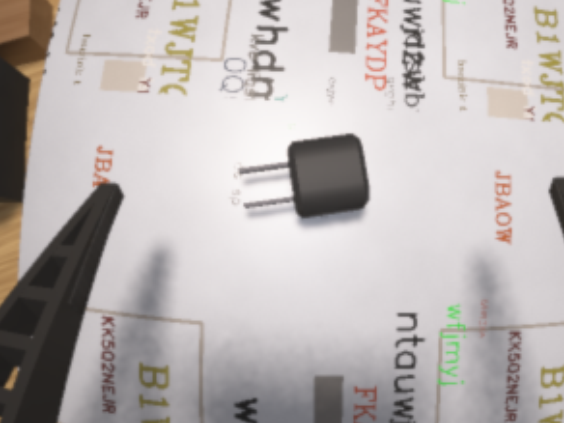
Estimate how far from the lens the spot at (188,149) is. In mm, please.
203 millimetres

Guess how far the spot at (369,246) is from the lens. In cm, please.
19.9 centimetres

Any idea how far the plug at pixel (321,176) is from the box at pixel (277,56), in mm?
62 millimetres

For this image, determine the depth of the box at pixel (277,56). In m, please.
0.205 metres

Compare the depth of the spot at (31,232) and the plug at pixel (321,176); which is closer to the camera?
The plug at pixel (321,176)

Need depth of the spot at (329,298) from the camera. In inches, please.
7.8 inches

